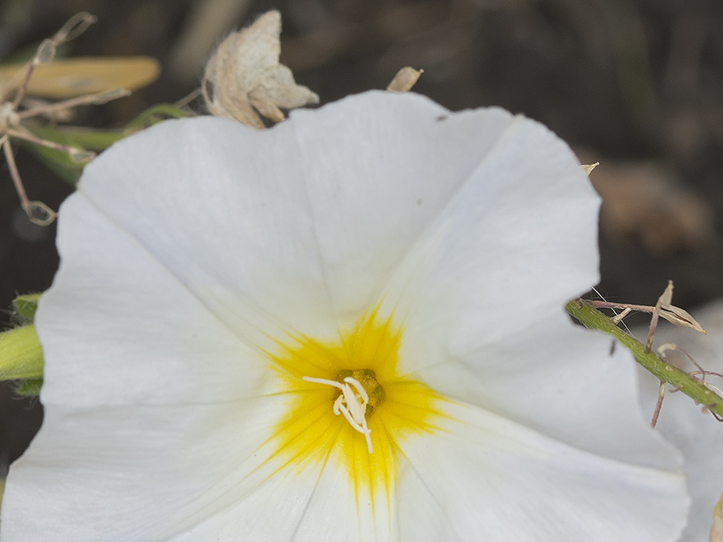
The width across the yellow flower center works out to 1cm.
